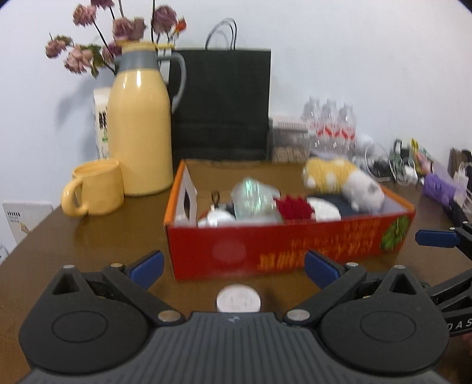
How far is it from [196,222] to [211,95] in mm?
332

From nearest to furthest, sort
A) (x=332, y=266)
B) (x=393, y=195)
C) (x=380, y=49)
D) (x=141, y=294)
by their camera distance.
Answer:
(x=141, y=294) < (x=332, y=266) < (x=393, y=195) < (x=380, y=49)

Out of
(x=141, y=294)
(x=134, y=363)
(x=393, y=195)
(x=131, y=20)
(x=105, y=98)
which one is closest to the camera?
(x=134, y=363)

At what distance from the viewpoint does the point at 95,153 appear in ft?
2.030

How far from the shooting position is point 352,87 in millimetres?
598

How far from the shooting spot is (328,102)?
59.6cm

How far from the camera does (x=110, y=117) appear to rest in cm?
35.8

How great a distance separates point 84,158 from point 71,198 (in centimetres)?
45.3

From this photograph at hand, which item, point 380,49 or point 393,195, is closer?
point 393,195

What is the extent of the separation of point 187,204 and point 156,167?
0.159 m

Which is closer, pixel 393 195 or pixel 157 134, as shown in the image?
pixel 393 195

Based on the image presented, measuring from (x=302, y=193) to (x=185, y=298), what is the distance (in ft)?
1.084

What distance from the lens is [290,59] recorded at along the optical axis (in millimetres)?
558

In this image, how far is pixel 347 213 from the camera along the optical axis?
10.86 inches

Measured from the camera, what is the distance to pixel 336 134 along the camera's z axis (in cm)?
61.0

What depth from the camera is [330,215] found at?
26.8 centimetres

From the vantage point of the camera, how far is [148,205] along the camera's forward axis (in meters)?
0.379

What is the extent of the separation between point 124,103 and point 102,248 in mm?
259

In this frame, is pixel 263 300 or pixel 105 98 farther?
pixel 105 98

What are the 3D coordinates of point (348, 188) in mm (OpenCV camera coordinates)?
(170, -14, 299)

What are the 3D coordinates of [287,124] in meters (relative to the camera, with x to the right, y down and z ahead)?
(0.125, -0.171, 0.488)

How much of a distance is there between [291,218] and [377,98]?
706 mm

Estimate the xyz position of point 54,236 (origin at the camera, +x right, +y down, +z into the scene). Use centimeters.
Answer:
(-28.6, 6.3, 25.8)
